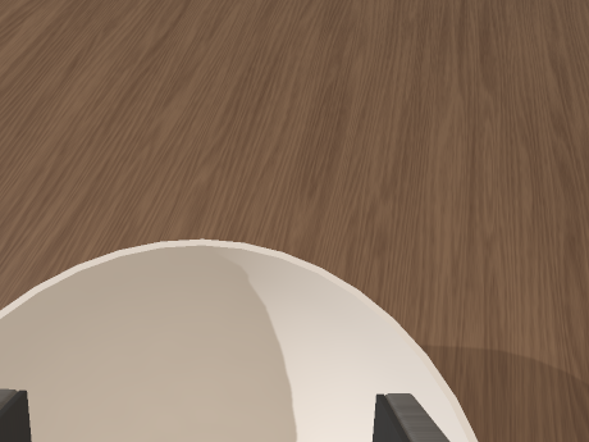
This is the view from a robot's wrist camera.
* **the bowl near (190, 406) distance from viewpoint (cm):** 20.7
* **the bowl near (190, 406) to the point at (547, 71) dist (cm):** 40.0
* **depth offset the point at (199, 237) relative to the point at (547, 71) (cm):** -13.6
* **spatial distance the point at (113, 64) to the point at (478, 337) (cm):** 33.4
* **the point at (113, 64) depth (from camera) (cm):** 35.8
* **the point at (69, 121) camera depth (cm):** 31.7
